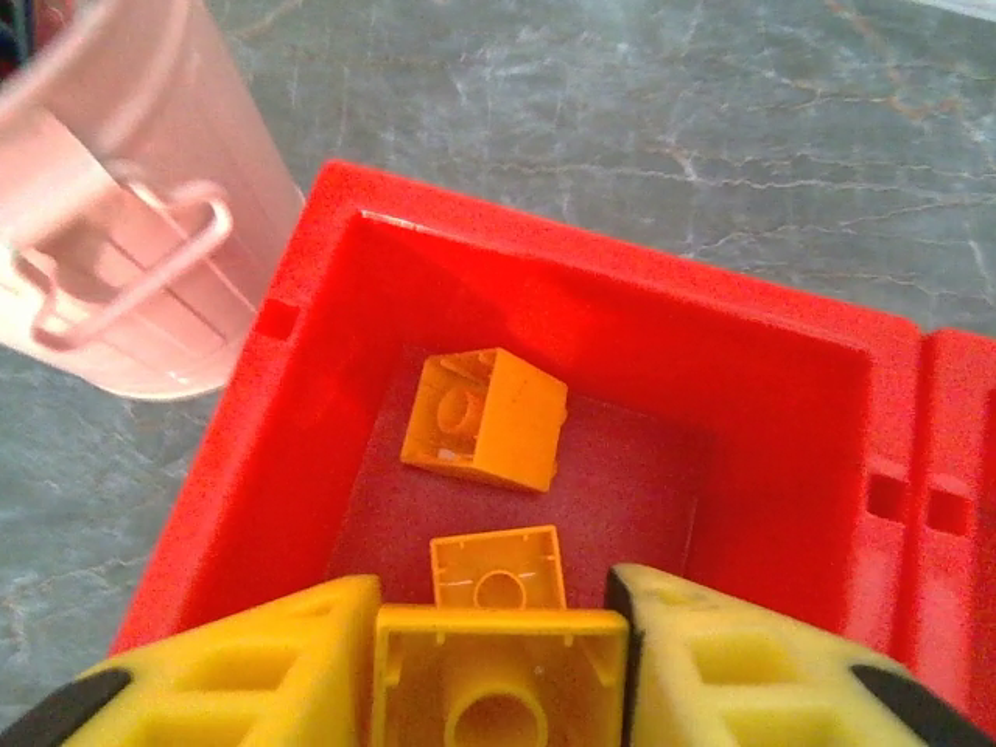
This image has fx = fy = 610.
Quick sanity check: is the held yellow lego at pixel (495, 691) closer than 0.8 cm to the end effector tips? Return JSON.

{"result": false}

